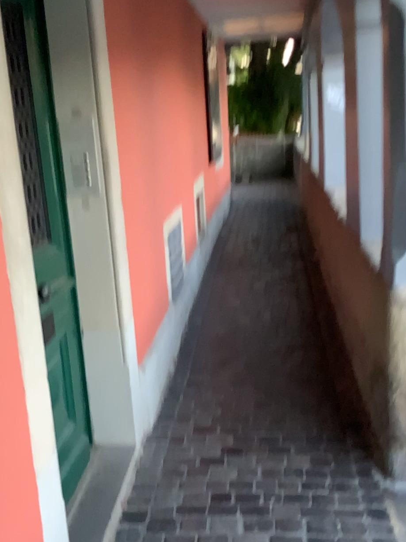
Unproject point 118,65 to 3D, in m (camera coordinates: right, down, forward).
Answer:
(-0.35, -0.85, 2.95)

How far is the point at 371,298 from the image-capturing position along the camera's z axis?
305cm

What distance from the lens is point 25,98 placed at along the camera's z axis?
7.08 ft

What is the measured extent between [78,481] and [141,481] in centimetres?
29

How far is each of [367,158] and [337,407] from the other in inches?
46.3

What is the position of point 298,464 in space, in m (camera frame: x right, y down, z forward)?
(0.38, 0.78, 2.80)

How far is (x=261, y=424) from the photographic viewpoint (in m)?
3.18

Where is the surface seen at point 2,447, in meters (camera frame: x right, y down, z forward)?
(-0.43, 0.38, 1.49)

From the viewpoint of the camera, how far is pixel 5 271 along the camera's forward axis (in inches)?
61.7

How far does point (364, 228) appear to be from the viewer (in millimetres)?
3270

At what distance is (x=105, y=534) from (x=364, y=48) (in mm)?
2330

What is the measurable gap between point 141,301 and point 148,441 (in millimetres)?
721

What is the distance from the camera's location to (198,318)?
4813mm

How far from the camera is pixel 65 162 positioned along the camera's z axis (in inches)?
105

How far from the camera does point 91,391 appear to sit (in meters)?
2.73

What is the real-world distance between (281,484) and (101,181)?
53.1 inches

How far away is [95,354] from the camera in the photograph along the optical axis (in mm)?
2739
